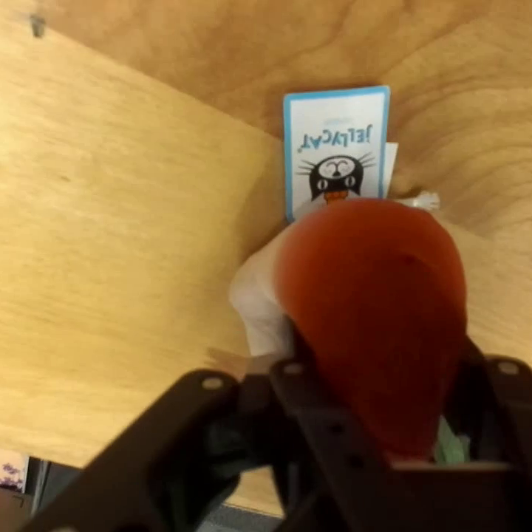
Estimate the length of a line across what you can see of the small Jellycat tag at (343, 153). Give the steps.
Actual size ≈ 3.2 cm
Edge pixels: (284, 155), (386, 152)
Apparent size = sqrt((386 - 284)^2 + (155 - 152)^2) = 102 px
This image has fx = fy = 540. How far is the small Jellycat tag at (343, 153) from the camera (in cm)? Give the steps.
Depth = focal length * actual size / apparent size = 540 * 3.2 / 102 = 16.9 cm
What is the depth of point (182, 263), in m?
0.180
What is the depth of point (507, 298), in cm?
20.5
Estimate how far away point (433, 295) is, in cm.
13.7
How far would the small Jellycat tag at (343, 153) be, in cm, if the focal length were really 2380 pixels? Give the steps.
Depth = focal length * actual size / apparent size = 2380 * 3.2 / 102 = 74.7 cm
